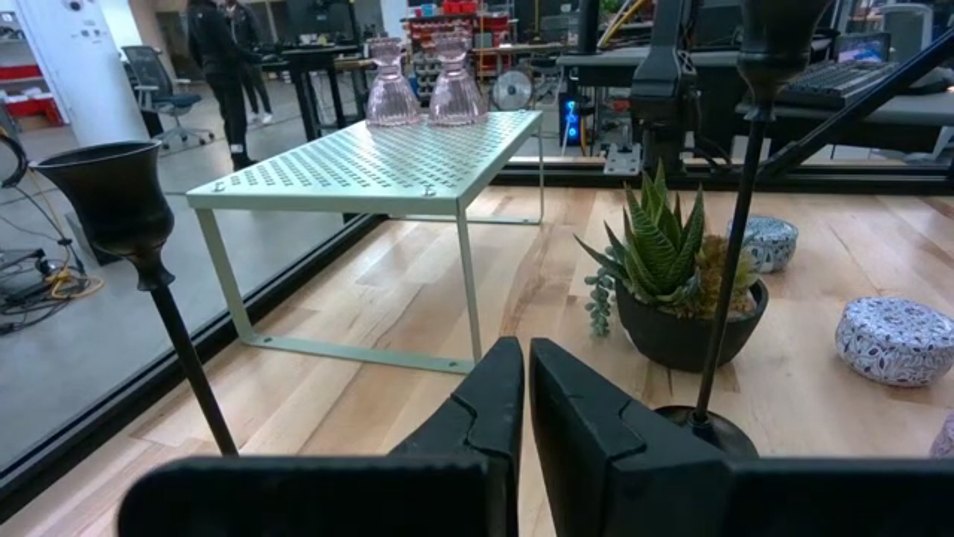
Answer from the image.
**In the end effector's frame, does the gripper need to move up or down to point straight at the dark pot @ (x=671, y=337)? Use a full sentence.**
To aim directly at the dark pot @ (x=671, y=337), the end effector must shift, in its own frame, down.

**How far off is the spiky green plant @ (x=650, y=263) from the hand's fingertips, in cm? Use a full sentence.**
The separation between the fingertips and the spiky green plant @ (x=650, y=263) measures 25.5 cm.

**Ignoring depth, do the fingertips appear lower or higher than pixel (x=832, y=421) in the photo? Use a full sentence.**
The fingertips are higher in the photo.

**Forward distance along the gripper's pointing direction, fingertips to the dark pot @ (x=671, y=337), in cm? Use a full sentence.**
The fingertips would come level with the dark pot @ (x=671, y=337) after a forward move of 20.4 cm.

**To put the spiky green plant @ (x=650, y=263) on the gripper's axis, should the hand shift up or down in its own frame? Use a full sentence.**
In the end effector's frame, the vertical direction toward the spiky green plant @ (x=650, y=263) is down.

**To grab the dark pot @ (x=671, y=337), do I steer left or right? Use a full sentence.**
For alignment with the dark pot @ (x=671, y=337), the direction of travel is right.

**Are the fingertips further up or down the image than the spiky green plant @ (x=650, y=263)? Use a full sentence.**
In the image, the fingertips appear further down.

